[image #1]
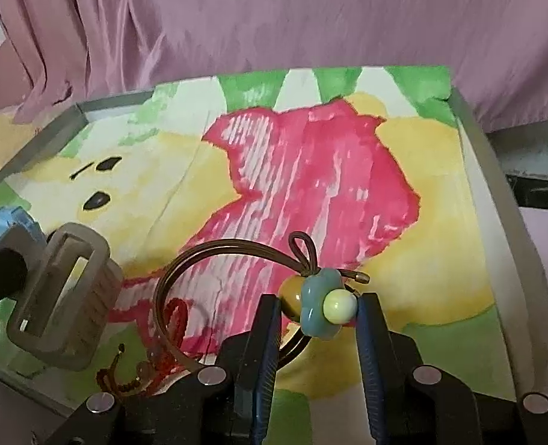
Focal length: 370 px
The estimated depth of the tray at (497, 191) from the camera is 16 cm.
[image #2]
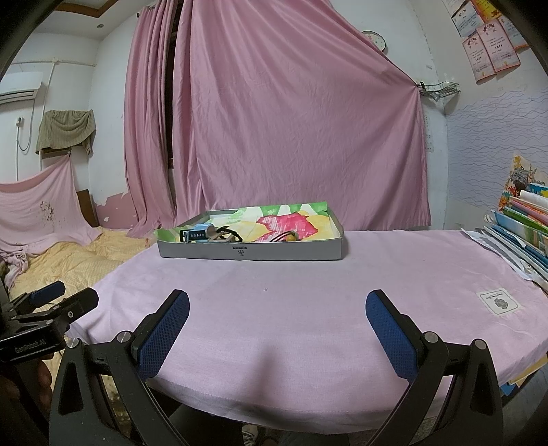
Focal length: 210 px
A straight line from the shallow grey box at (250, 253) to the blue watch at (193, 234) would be 12 cm long.
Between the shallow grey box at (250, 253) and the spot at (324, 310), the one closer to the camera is the spot at (324, 310).
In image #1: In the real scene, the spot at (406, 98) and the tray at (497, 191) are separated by 11 cm, point to point.
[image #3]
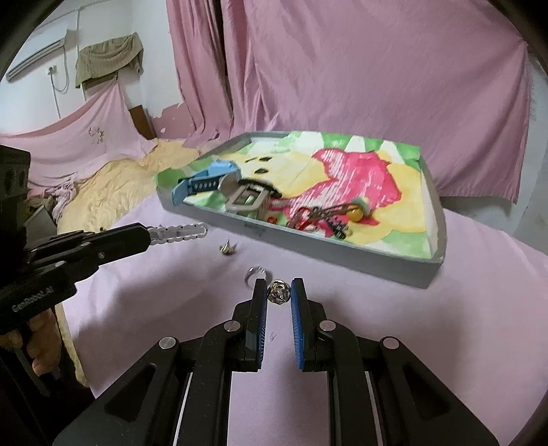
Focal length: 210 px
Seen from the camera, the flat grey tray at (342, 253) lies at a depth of 16 cm.
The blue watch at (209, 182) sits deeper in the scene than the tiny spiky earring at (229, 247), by 4 cm.
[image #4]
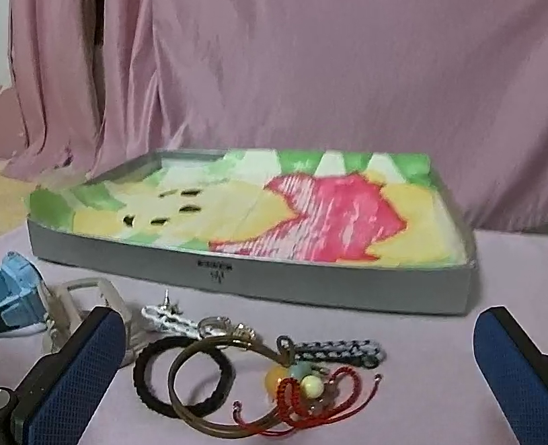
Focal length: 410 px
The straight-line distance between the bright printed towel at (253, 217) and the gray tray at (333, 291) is 16 cm.
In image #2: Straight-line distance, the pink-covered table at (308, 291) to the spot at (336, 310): 5 cm.
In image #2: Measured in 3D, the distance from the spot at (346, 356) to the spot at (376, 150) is 115 cm.
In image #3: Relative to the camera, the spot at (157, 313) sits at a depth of 16 cm.
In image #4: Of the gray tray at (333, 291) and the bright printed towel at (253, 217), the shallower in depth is the gray tray.
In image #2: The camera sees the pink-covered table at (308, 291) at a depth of 25 cm.
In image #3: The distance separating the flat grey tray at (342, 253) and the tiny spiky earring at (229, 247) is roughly 11 cm.
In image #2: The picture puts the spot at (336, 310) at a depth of 22 cm.
